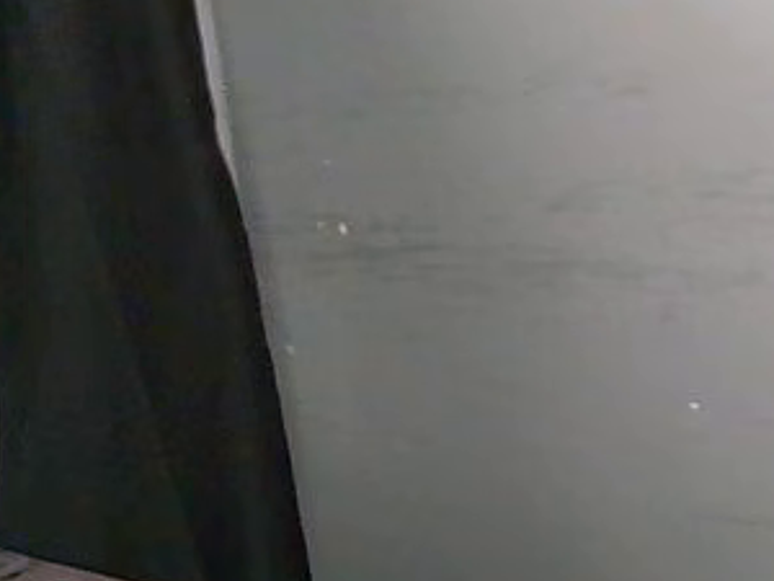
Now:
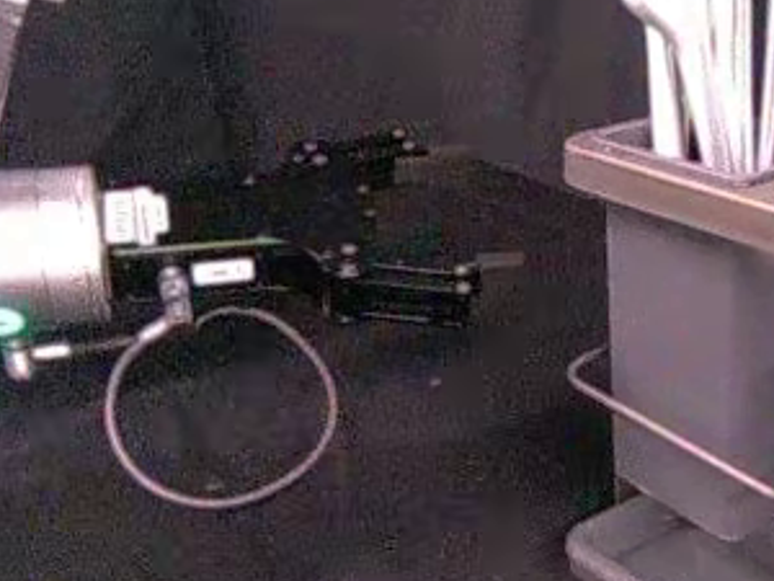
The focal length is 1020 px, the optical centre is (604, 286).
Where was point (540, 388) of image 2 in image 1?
out of view
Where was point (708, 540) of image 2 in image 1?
out of view
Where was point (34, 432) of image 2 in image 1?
out of view
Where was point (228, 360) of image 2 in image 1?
out of view
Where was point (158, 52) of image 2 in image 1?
out of view
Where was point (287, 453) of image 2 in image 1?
out of view
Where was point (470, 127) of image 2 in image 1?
out of view
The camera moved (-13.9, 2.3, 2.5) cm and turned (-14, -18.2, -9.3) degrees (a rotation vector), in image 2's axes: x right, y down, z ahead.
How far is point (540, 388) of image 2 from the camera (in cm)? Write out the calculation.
Same point in image 1: out of view, so can't triangulate
Depth by eye ≈ 49.3 cm
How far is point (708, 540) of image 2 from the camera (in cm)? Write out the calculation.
Same point in image 1: out of view, so can't triangulate
Depth by eye ≈ 37.5 cm
